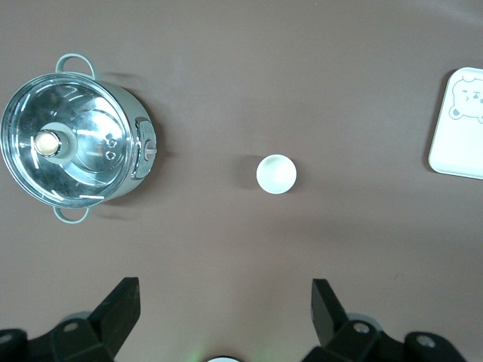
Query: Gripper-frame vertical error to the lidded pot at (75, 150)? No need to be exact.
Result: 4 in up
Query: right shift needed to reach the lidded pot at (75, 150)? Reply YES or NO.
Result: NO
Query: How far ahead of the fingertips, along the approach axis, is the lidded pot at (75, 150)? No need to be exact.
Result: 13 in
